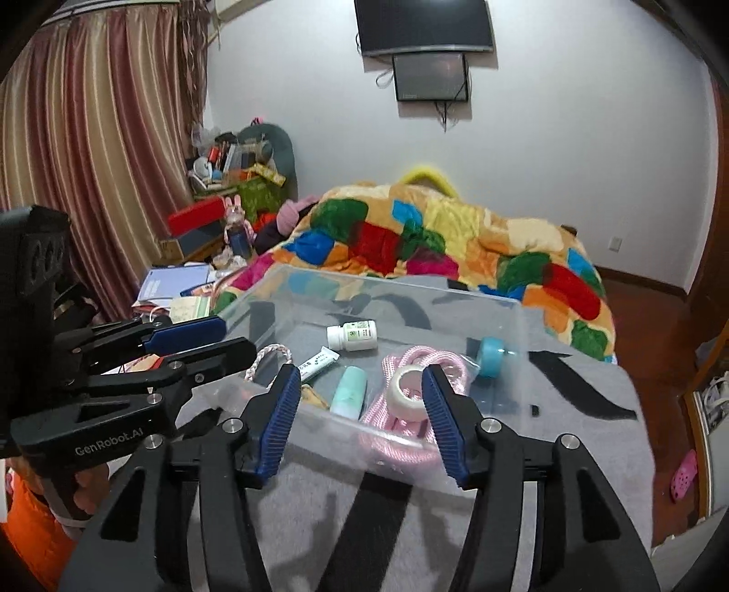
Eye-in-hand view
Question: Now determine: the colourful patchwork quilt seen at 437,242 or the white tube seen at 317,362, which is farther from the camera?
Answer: the colourful patchwork quilt

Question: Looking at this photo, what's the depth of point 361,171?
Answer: 164.6 cm

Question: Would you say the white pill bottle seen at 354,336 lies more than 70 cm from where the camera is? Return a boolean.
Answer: false

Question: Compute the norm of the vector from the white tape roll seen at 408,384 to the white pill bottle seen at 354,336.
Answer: 9.6 cm

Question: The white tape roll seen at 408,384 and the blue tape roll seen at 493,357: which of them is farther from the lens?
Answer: the blue tape roll

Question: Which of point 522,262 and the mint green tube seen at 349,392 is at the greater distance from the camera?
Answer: point 522,262

